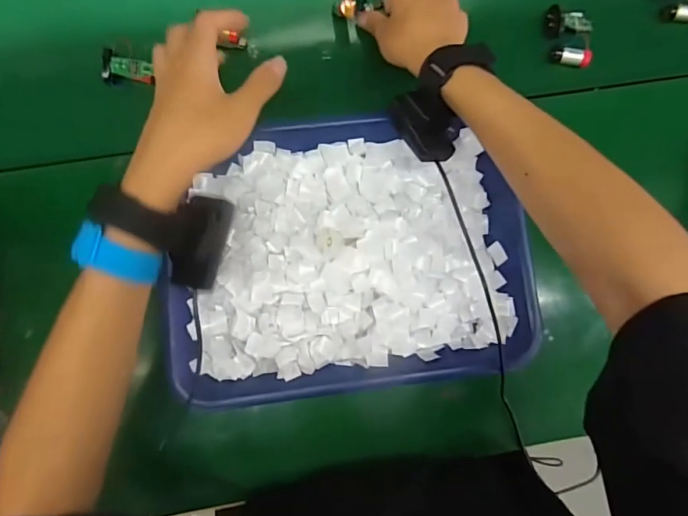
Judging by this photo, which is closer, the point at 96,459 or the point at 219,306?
the point at 96,459

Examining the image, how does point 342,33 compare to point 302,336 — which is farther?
point 342,33

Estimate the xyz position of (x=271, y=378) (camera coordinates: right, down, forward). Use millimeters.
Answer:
(-66, 110, 414)

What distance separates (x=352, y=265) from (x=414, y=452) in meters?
0.19

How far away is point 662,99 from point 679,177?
0.09 m

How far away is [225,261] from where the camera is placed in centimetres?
41.7

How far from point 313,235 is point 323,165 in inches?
2.77

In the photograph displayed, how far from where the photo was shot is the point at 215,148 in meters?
0.30

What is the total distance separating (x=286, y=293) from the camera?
423 mm

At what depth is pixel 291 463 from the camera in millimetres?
435

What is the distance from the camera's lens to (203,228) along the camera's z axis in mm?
321

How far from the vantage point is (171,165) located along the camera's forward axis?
28.1cm

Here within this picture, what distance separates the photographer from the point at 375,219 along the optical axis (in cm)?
43.4

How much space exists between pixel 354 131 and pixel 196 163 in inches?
7.62

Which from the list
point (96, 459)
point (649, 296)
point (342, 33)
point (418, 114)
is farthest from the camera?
point (342, 33)

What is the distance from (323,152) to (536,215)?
0.690ft

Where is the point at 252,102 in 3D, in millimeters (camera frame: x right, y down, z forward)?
(-64, -109, 318)

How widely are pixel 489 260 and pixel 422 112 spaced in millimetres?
163

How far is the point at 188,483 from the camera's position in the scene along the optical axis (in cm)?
41.5

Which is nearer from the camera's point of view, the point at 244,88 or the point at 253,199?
the point at 244,88

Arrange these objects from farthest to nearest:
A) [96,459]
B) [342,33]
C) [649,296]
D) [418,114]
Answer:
[342,33] > [418,114] > [96,459] > [649,296]

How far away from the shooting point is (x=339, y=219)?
43.3cm

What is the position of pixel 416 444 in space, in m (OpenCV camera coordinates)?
(0.070, 0.180, 0.440)
